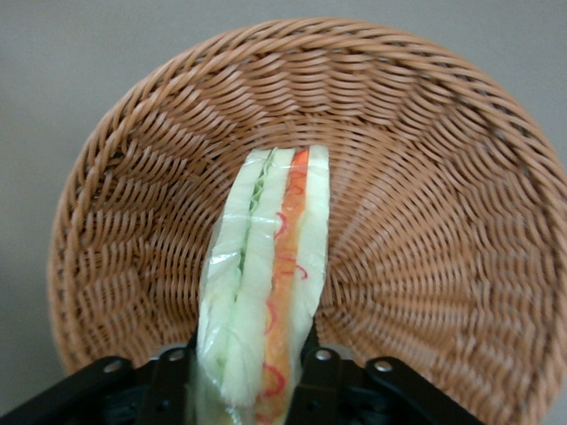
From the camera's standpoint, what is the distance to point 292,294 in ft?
0.430

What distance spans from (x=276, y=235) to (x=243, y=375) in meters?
0.055

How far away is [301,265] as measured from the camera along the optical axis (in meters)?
0.138

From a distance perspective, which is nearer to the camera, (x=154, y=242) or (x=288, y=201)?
(x=288, y=201)

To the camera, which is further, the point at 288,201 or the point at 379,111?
the point at 379,111

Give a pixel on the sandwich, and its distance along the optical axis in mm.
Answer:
(265,283), 132 mm

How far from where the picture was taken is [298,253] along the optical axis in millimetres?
140

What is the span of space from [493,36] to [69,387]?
10.98 inches

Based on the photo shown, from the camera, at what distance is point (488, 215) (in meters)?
0.208

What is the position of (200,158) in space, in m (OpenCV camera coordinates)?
(-0.055, -0.038, 0.221)

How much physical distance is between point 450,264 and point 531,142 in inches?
3.45

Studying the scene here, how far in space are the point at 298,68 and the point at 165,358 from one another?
0.152 metres

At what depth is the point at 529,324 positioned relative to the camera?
7.83 inches

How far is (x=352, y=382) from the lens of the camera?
0.109m

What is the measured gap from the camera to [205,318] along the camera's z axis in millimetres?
126

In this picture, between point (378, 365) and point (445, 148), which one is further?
point (445, 148)

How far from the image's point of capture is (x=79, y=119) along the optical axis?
0.763 ft

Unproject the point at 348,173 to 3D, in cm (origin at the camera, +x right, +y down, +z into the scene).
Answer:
(3.9, -2.8, 21.7)
